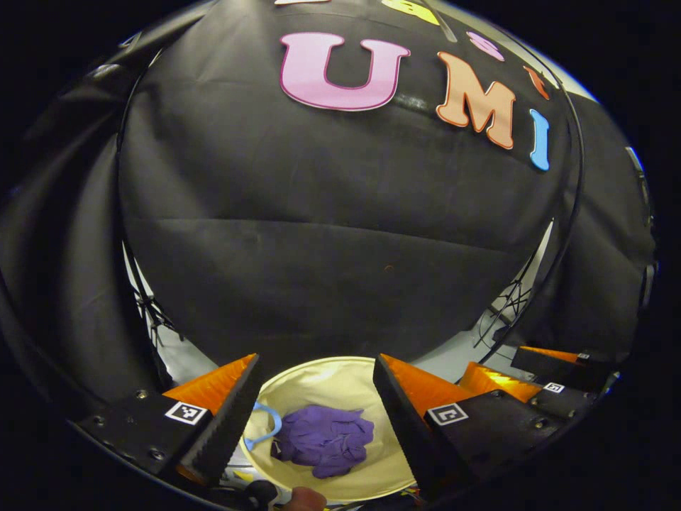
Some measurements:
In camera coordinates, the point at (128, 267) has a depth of 377 millimetres.
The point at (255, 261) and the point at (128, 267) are 356 millimetres apart.
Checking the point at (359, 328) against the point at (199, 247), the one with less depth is the point at (199, 247).
